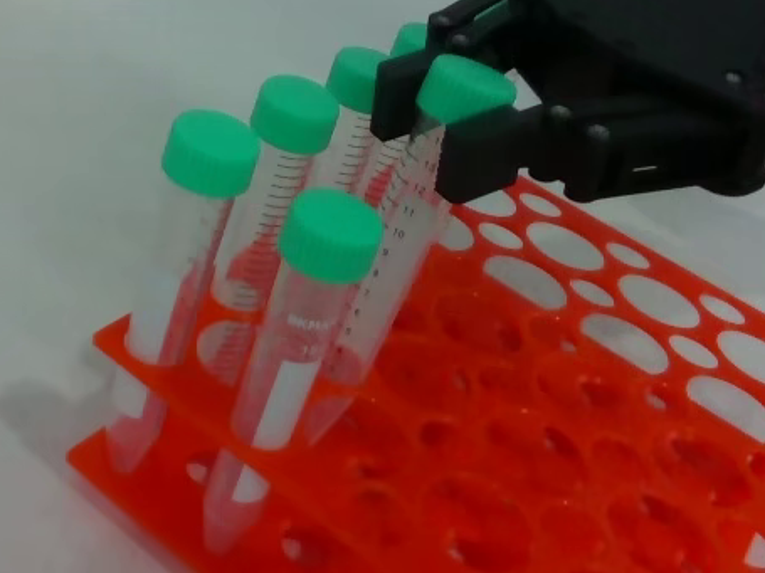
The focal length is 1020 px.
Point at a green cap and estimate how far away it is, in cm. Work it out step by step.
Location: (330, 237)
Opposite edges: (288, 220), (376, 253)
Apparent size = sqrt((376 - 288)**2 + (253 - 220)**2) = 94 px
Physical size ~ 1.9 cm
Depth = focal length * physical size / apparent size = 1020 * 1.9 / 94 = 20.6 cm
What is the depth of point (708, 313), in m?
0.353
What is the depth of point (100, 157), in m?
0.417
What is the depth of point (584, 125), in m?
0.218
